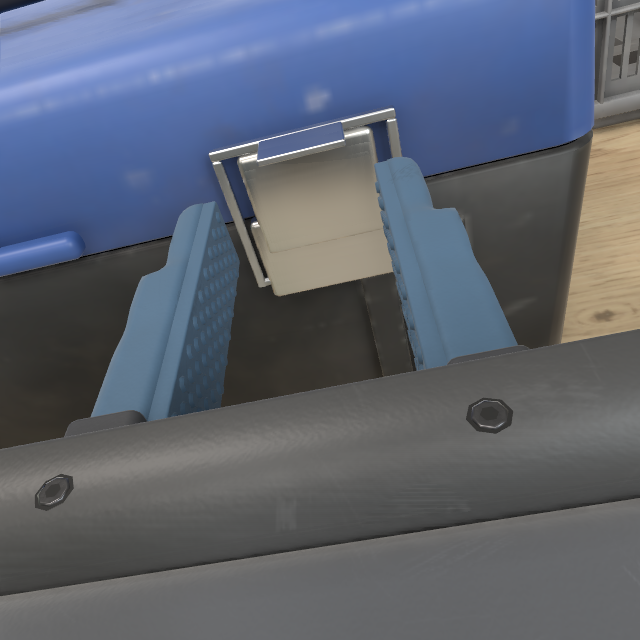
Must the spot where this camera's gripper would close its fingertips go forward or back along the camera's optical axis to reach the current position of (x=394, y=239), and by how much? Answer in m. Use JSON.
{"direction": "back", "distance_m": 0.037}

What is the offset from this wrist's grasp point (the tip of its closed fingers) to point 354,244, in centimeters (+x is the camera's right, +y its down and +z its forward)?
(1.6, 0.4, 3.1)

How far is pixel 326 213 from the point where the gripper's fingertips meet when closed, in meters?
0.024

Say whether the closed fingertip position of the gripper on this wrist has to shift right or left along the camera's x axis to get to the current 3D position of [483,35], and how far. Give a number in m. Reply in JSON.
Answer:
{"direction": "right", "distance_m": 0.048}

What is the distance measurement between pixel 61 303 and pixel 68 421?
68 millimetres

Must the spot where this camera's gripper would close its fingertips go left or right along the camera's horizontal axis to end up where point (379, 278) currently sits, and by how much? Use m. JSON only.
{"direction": "right", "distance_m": 0.025}

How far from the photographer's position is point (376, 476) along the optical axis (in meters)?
0.057

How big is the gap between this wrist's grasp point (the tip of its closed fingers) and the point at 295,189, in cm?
2.0

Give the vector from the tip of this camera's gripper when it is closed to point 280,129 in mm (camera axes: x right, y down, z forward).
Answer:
(-7, -27, 12)

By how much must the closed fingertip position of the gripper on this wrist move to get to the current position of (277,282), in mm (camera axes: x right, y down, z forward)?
(-10, 15, 39)

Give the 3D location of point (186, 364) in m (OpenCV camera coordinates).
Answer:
(-0.024, 0.008, 0.103)

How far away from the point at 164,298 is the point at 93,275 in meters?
0.089

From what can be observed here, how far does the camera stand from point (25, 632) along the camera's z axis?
5.3 centimetres

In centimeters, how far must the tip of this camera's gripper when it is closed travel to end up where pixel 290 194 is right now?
2.1

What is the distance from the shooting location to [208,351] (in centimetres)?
11.6

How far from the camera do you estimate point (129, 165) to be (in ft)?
0.549

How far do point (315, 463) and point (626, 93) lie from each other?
1.461 ft

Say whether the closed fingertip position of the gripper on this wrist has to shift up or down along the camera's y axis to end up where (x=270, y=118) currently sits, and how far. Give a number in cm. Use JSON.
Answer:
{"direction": "up", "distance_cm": 2.9}

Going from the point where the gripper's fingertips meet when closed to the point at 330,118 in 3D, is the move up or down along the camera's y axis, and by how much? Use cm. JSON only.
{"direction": "up", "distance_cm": 2.9}

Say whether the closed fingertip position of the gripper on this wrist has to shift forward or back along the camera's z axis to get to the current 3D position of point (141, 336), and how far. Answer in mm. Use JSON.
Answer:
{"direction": "back", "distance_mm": 43}
